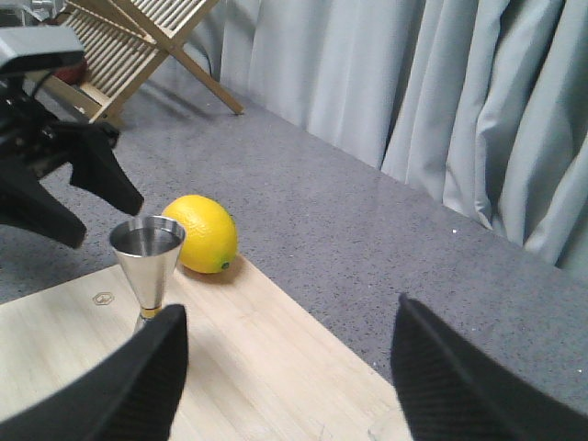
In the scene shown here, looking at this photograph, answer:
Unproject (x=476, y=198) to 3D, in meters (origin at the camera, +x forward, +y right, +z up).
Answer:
(0.605, 0.240, 0.016)

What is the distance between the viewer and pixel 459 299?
0.479m

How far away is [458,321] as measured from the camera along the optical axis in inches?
17.71

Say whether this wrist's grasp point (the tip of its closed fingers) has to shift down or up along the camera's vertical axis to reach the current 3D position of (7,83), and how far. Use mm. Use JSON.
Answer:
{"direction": "up", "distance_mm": 122}

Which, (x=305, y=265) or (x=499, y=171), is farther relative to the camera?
(x=499, y=171)

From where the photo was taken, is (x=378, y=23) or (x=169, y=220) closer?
(x=169, y=220)

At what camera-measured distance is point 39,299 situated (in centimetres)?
39.0

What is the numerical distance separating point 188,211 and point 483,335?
30.5 cm

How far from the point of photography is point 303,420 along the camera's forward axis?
1.040 ft

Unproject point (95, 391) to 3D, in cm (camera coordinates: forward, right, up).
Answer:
(7.4, -3.3, -2.9)

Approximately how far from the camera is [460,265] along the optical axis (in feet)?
1.746

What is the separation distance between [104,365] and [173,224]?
226 mm

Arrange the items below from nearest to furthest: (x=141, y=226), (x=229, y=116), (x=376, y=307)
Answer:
(x=141, y=226), (x=376, y=307), (x=229, y=116)

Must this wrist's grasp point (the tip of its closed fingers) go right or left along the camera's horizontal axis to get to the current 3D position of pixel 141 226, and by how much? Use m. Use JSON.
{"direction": "left", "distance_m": 0.104}

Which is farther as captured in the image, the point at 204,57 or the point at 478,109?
the point at 204,57

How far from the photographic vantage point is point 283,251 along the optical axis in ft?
1.695

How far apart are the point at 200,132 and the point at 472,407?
2.507 feet

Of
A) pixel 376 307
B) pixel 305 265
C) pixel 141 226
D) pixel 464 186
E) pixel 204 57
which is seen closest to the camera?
pixel 141 226

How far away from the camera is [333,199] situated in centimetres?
63.7

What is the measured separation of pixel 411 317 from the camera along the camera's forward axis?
0.336 ft

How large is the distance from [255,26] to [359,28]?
0.268m

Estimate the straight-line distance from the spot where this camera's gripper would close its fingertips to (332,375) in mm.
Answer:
256

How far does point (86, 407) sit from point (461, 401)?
6.0 centimetres

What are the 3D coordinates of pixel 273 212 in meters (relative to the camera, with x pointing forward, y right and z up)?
(0.589, -0.031, -0.002)

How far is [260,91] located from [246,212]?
430 millimetres

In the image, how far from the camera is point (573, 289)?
517mm

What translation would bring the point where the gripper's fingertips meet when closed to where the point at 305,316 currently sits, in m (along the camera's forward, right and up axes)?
(0.287, 0.007, -0.063)
